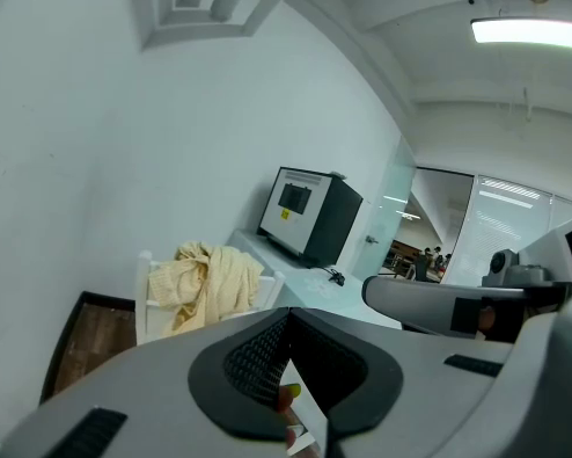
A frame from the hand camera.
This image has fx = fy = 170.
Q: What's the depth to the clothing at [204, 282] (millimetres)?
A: Somewhere near 319 millimetres.
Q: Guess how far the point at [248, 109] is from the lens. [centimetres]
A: 94.7 centimetres or so.
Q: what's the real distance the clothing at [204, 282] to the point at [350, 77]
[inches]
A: Around 76.6 inches.
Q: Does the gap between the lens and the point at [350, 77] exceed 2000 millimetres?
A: no
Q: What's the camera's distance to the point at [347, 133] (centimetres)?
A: The camera is 141.7 centimetres from the point at [347, 133].
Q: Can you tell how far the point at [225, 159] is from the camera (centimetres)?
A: 98.1 centimetres or so.
